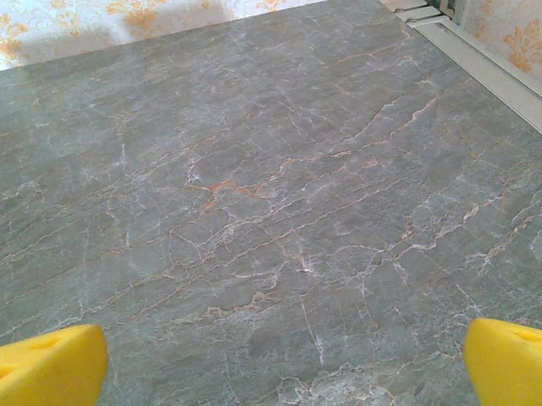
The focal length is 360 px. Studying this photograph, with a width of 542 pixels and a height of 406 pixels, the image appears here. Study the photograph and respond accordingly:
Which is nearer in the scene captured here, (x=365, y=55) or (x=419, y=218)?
(x=419, y=218)

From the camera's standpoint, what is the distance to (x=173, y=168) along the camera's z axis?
245mm

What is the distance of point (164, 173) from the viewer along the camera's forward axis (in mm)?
242

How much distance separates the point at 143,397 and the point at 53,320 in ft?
0.220

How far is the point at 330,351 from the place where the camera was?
154mm

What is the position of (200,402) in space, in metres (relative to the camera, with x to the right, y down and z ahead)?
(-0.029, 0.082, 0.147)

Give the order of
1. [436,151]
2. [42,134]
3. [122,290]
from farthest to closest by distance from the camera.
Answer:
[42,134] > [436,151] > [122,290]

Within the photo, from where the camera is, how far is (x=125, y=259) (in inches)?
7.86

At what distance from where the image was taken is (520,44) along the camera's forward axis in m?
0.344

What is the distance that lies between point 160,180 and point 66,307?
93mm

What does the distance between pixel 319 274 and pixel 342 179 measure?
0.220 feet

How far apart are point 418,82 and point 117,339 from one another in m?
0.267

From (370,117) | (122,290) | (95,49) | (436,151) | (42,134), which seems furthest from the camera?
(95,49)

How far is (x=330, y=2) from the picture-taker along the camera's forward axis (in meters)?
0.398

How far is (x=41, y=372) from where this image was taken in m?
0.072

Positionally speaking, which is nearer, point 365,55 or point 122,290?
point 122,290

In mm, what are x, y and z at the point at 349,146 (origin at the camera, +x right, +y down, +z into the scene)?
(52, -38, 237)

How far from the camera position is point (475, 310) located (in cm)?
15.7

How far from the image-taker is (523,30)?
1.115ft

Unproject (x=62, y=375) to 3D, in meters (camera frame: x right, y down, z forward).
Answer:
(-0.045, 0.038, 0.079)

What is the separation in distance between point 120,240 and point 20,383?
0.148m

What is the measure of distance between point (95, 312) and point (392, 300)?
14.6cm

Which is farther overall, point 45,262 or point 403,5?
point 403,5
